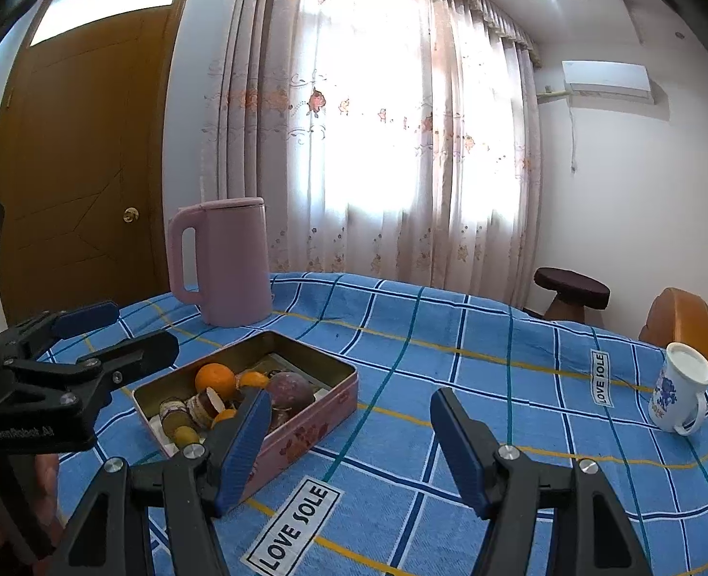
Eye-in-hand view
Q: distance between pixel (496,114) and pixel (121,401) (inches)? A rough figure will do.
~91 inches
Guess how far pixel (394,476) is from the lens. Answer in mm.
~209 millimetres
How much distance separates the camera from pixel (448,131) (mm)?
~1396 millimetres
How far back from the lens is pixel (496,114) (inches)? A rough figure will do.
~64 inches
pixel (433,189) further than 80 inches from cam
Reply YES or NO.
NO
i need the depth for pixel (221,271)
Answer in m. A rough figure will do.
~0.45 metres
